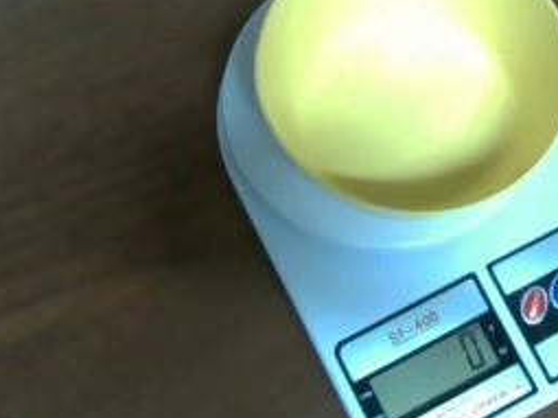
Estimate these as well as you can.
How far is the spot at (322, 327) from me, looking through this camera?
29.3 cm

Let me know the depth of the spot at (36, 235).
34.2 cm

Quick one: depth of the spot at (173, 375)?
31.4 cm

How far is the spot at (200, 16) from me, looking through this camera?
37.3 cm

